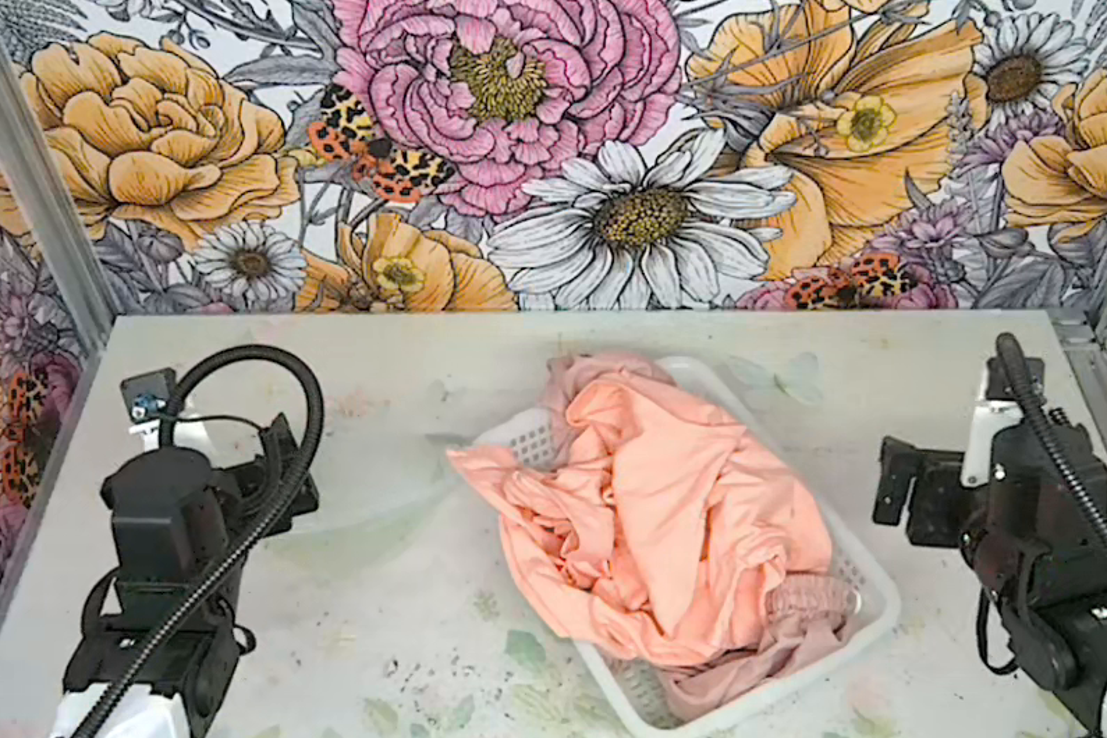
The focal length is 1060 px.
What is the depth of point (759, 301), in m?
1.28
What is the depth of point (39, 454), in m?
1.14
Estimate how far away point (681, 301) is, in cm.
127.4
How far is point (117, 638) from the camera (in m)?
0.62
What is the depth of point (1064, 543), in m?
0.62
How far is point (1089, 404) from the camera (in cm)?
117.1
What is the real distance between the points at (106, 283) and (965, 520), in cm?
98.6
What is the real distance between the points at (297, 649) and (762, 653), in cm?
42.6
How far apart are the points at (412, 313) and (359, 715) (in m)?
0.52
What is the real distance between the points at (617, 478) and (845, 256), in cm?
47.4
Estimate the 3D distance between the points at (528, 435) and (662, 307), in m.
0.34
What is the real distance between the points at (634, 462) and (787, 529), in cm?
14.3
